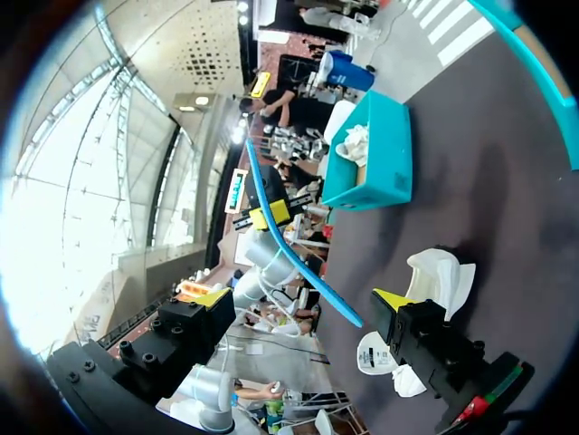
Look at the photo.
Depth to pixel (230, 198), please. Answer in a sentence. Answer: Seen from the camera, pixel (230, 198) lies at a depth of 22.8 feet.
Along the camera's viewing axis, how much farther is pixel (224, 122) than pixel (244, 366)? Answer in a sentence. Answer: Pixel (224, 122) is farther from the camera than pixel (244, 366) by 16.4 feet.
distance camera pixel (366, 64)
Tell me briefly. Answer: The camera sees pixel (366, 64) at a depth of 8.0 feet.
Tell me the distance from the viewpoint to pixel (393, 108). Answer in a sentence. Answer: The estimated depth of pixel (393, 108) from the camera is 1.4 feet.
